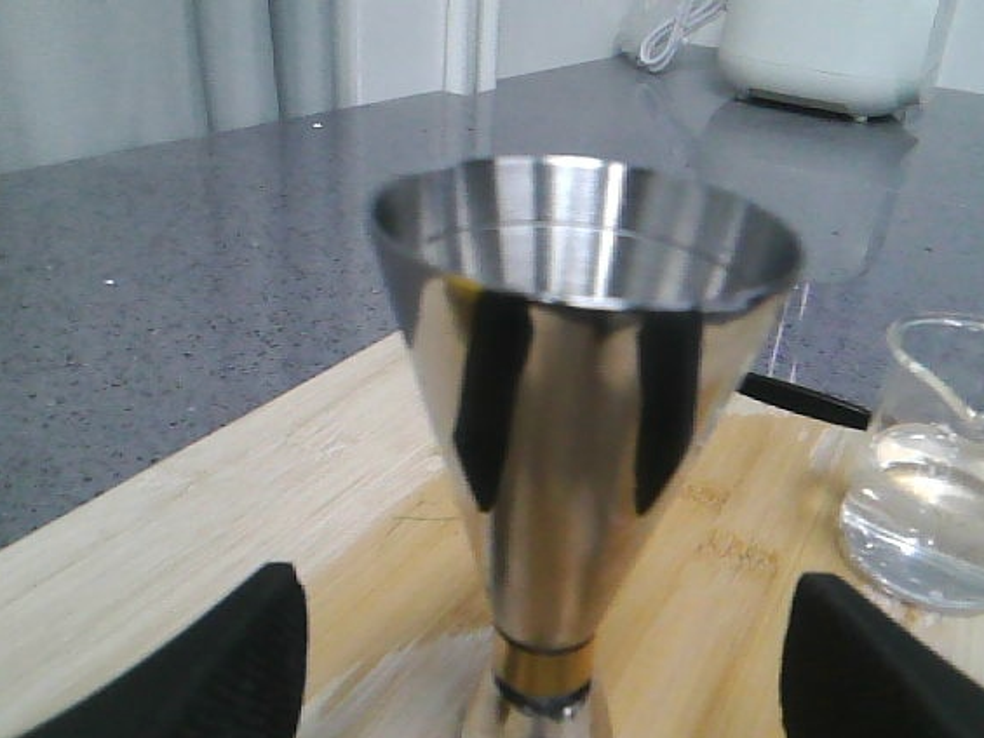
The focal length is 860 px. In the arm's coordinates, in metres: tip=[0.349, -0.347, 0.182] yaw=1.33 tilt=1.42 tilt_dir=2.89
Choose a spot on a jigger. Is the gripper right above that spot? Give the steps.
Jigger: pixel (589, 303)
Where the gripper would land: (543, 673)
Error right in the picture ≈ -0.003 m
Error up in the picture ≈ -0.018 m (as if seen from straight overhead; perspective puts the point's pixel above the landing spot)
Picture right, in the arm's axes = (cos(yaw), sin(yaw)) = (cos(1.33), sin(1.33)) = (0.238, 0.971)
Picture up, in the arm's axes = (-sin(yaw), cos(yaw)) = (-0.971, 0.238)
Move = error right · picture right + error up · picture up = -0.003 · (0.238, 0.971) + (-0.018) · (-0.971, 0.238) = (0.017, -0.007) m
New position = tip + move = (0.349, -0.347) + (0.017, -0.007) = (0.366, -0.354) m
Length of the move = √(0.017² + (-0.007)²) = 0.018 m
Lined up (within 0.02 m)? 0.018 < 0.02, so yes
